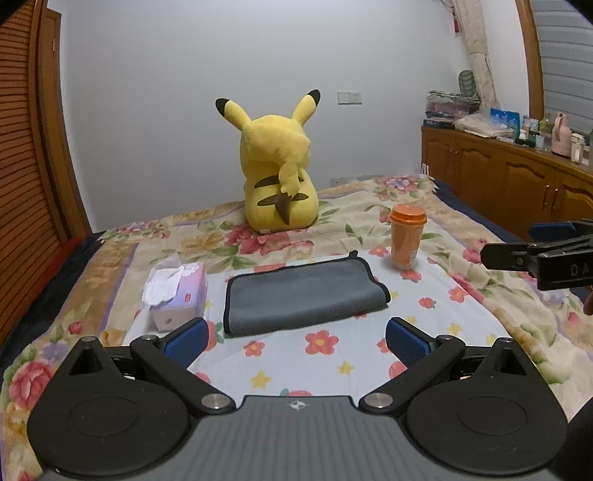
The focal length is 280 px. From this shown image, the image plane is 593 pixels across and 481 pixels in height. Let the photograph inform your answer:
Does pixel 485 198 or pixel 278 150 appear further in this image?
pixel 485 198

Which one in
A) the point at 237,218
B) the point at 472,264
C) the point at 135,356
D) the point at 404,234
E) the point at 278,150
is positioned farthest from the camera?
the point at 237,218

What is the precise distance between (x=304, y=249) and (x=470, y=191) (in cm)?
138.9

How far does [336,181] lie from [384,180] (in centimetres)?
79.0

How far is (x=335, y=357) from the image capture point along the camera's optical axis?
0.409 metres

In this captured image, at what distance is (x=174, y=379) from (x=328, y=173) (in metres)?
1.972

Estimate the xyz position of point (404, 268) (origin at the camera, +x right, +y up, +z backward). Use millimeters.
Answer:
(240, -29, -609)

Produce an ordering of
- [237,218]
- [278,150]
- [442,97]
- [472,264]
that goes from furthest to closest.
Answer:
[442,97]
[237,218]
[278,150]
[472,264]

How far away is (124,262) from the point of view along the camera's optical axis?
72.6cm

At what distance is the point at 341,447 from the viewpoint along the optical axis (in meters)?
0.045

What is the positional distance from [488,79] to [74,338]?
8.000ft

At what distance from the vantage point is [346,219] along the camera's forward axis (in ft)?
2.970

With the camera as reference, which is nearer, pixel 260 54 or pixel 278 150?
pixel 278 150

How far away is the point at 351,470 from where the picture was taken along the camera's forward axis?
0.038 m

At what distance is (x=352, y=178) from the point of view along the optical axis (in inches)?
77.58

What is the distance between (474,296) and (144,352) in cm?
60.9

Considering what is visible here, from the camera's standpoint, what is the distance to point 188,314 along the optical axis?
463 mm

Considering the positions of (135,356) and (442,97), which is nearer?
(135,356)

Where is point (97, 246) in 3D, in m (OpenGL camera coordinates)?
(-0.730, 0.036, -0.795)

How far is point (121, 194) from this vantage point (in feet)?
5.335

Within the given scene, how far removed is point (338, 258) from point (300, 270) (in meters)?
0.102

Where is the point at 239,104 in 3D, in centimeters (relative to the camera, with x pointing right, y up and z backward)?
(-38.9, 98.0, -155.2)

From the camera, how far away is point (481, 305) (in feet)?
1.534
